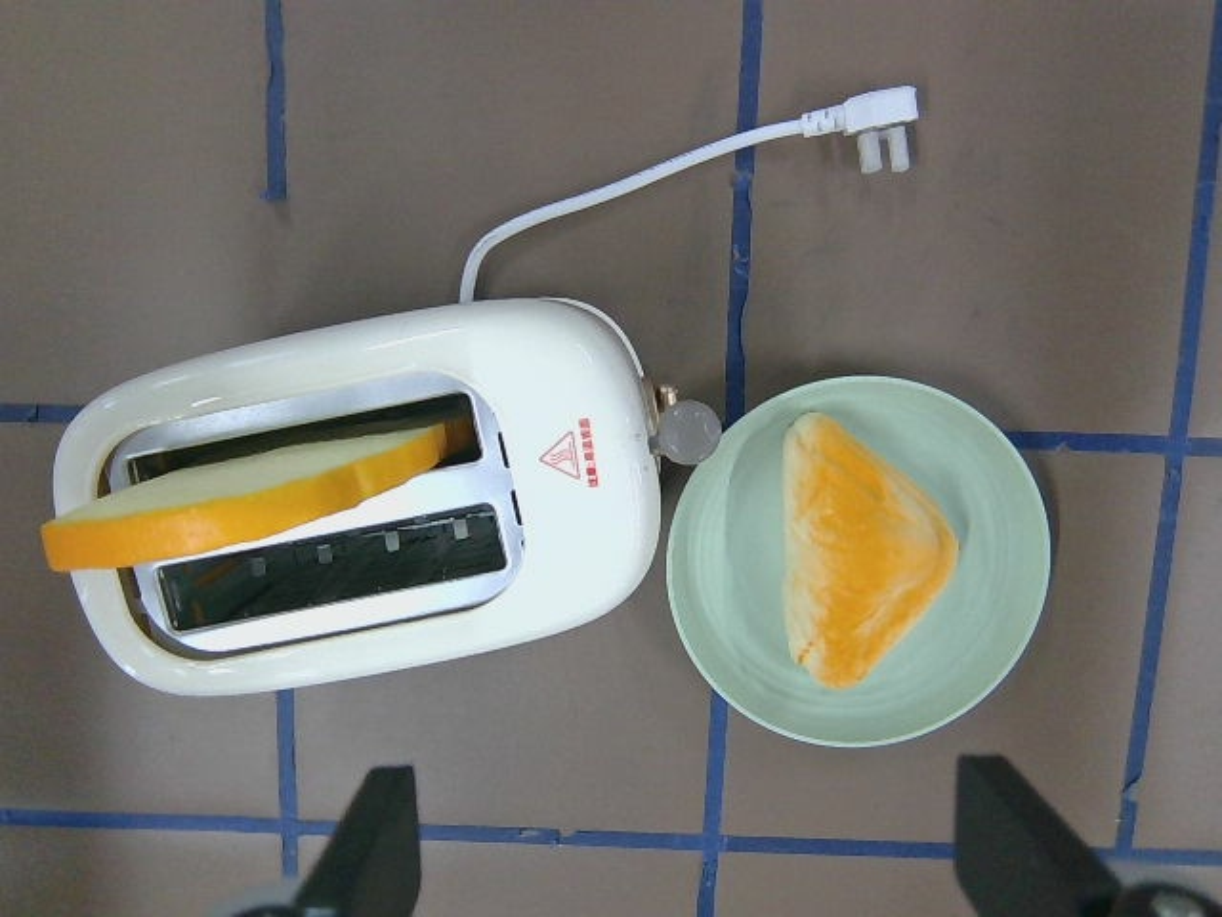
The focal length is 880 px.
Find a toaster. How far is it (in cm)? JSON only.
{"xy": [516, 543], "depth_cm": 32.6}
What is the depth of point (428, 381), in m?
0.314
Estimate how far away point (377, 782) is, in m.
0.137
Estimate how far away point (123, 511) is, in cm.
25.9
